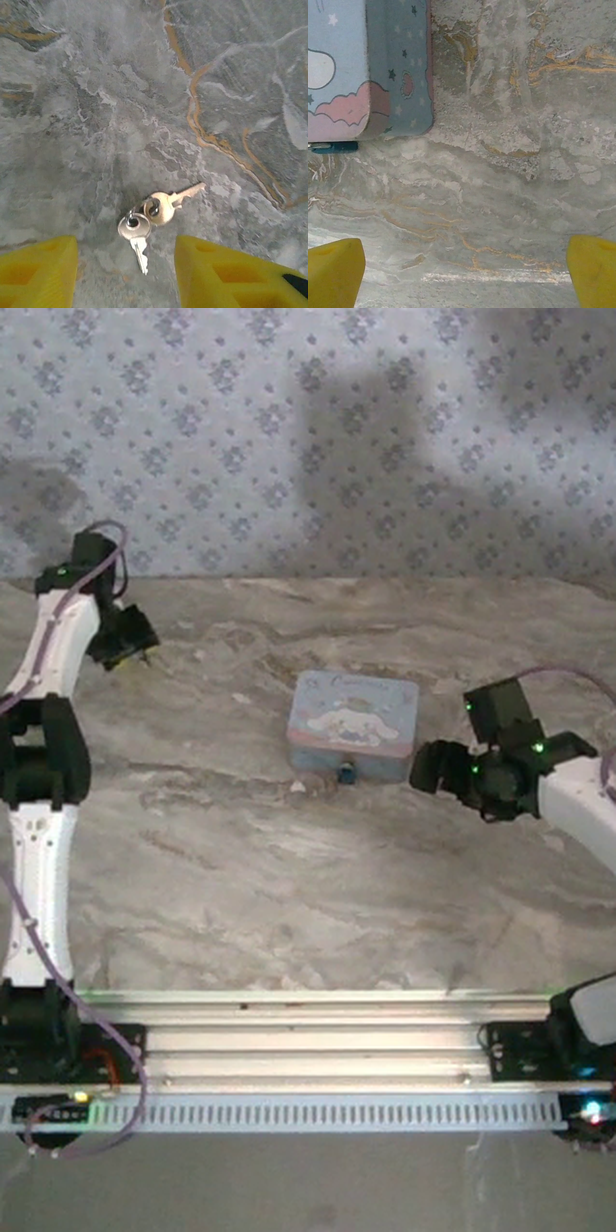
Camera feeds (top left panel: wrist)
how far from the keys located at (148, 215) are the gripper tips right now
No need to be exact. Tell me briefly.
Looks like 2 centimetres.

